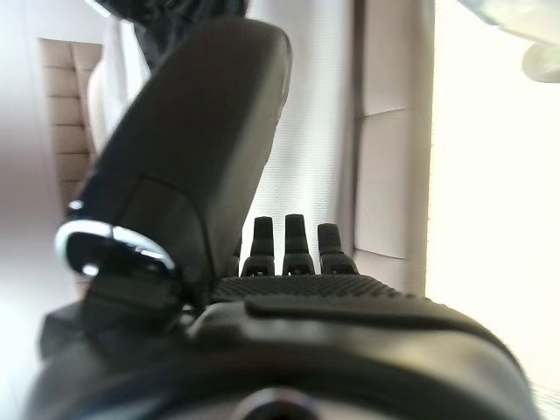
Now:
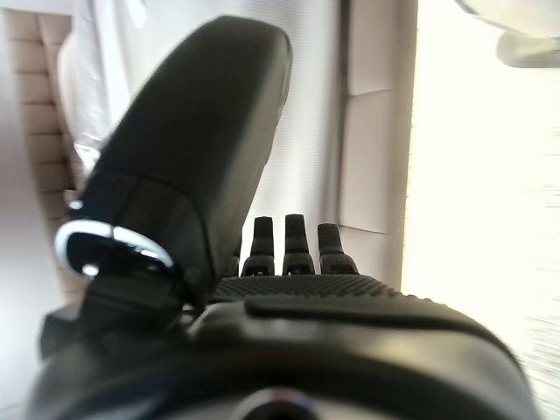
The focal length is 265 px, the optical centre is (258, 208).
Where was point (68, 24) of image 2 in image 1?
[99, 52]
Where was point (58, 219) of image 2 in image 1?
hidden
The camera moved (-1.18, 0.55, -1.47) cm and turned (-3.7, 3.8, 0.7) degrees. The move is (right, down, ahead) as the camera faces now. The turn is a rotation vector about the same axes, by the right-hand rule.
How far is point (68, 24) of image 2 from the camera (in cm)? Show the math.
In image 1: (99, 52)
Lens distortion: small
With the camera's turn undone = (99, 52) rotated by (3.7, -3.8, -0.7) degrees = (64, 22)
Shift in x = 64 − 68 = -4 px, too small to triangulate
Estimated depth ≈ 201.8 cm
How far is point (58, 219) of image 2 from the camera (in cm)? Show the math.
In image 1: hidden, so can't triangulate
Estimated depth ≈ 211.3 cm
